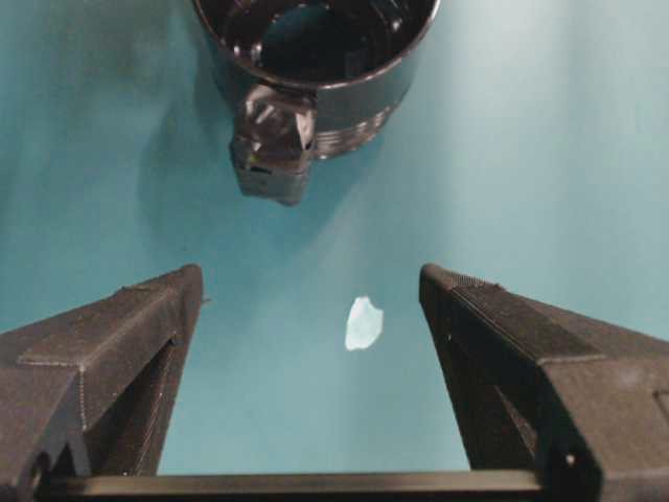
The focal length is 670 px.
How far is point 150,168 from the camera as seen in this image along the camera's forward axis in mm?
244

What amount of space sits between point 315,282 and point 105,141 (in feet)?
0.309

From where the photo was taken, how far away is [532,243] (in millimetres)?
242

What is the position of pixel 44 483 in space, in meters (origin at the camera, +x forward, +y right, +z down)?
(0.087, -0.036, 0.031)

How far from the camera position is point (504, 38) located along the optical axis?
259mm

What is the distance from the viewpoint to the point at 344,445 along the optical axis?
8.83 inches

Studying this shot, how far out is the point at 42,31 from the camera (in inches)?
10.05

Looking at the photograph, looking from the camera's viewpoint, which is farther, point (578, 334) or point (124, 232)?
point (124, 232)

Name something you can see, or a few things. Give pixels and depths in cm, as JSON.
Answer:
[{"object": "small pale scrap", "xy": [363, 323], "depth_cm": 23.4}, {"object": "holder", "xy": [314, 62], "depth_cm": 24.9}]

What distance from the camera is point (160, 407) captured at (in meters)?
0.136

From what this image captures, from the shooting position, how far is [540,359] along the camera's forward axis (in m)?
0.099

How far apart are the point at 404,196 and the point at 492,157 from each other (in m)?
0.037

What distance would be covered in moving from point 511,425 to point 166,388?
0.231 feet

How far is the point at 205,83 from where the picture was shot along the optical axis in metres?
0.252

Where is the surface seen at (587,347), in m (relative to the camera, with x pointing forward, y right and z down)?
(0.102, 0.041, 0.015)

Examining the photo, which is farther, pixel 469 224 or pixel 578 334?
pixel 469 224

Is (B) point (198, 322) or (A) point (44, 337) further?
(B) point (198, 322)

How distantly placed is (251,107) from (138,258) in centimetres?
8.8
